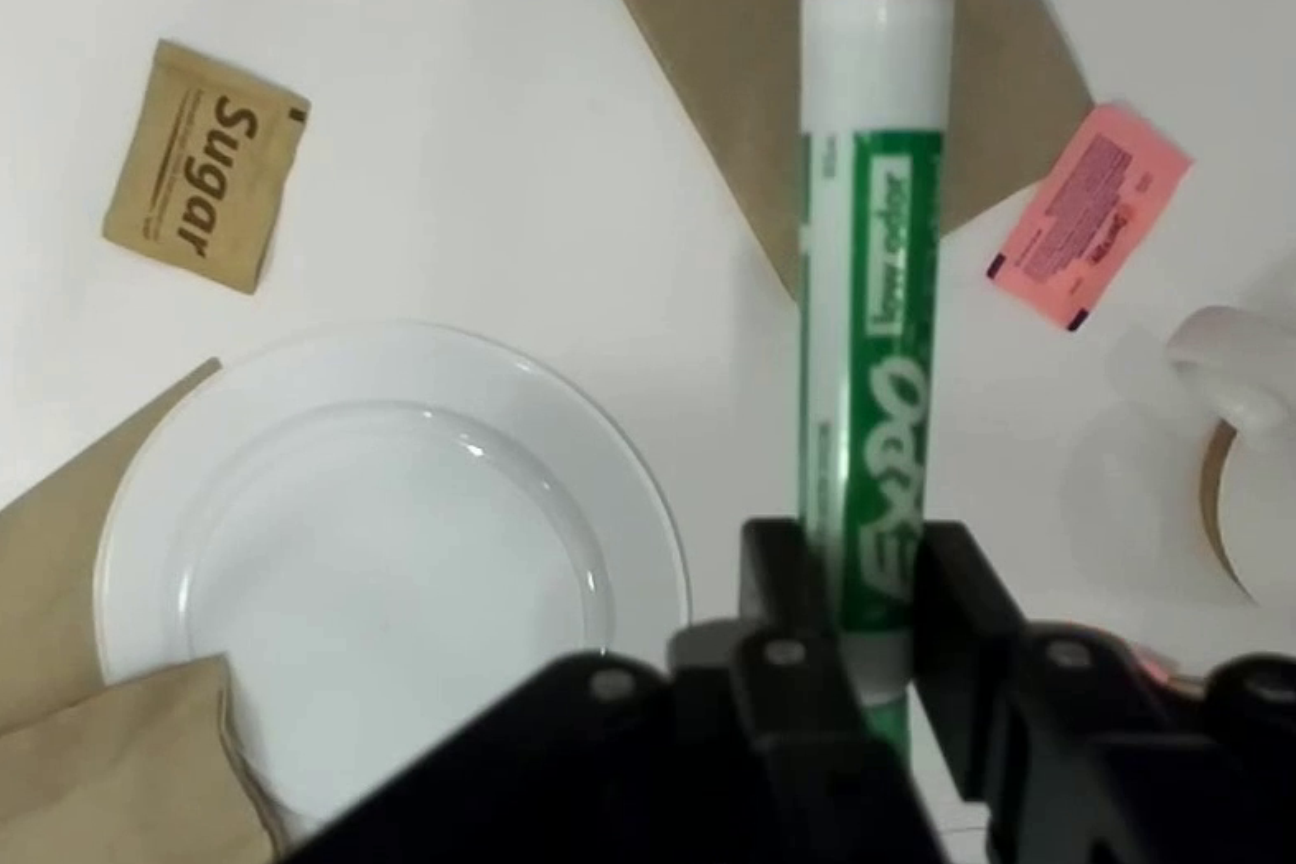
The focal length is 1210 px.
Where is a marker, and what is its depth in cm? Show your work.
Location: (871, 286)
Opposite edges: (799, 366), (933, 367)
Apparent span = sqrt((933 - 799)**2 + (367 - 366)**2) = 134 px
Actual span ~ 1.7 cm
Distance from the camera = focal length * actual span / apparent span = 1210 * 1.7 / 134 = 15.4 cm
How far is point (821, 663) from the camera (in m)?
0.126
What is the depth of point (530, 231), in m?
0.366
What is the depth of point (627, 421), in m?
0.376
